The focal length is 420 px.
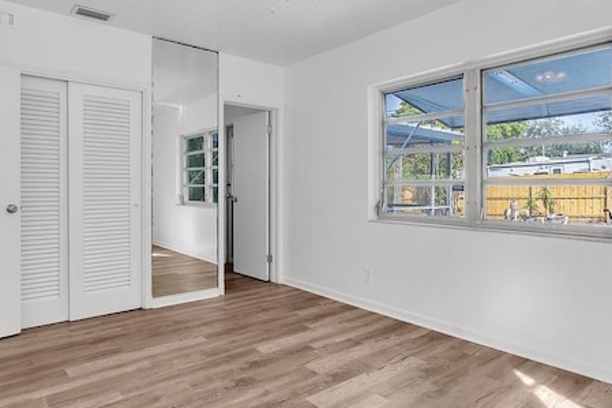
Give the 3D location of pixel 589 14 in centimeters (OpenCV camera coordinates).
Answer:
(173, -116, 267)

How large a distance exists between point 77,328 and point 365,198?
109 inches

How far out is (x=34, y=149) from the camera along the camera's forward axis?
338 centimetres

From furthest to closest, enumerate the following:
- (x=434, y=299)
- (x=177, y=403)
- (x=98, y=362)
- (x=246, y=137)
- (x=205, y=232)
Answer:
(x=246, y=137), (x=205, y=232), (x=434, y=299), (x=98, y=362), (x=177, y=403)

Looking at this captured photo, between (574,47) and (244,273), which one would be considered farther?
(244,273)

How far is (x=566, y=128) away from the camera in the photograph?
2883 mm

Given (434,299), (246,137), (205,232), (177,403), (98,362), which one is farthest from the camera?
(246,137)

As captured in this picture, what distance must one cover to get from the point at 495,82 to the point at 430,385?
7.30 ft

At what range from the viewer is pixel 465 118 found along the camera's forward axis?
3397mm

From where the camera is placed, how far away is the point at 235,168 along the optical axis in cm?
560

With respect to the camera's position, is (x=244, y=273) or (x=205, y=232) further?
(x=244, y=273)

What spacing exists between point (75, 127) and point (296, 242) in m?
2.54

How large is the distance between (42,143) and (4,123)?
0.36 meters

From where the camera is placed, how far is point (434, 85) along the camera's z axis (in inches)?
145

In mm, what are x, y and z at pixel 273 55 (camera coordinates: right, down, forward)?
(-359, -1603, 4563)

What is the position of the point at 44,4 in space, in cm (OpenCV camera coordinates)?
(-204, -155, 322)

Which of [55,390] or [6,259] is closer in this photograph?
[55,390]

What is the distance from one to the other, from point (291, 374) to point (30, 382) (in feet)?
5.06

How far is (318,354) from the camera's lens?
2.95m

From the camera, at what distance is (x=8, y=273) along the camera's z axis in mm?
3111

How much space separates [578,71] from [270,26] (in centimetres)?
237

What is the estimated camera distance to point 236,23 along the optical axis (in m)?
3.66

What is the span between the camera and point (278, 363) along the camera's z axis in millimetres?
2776
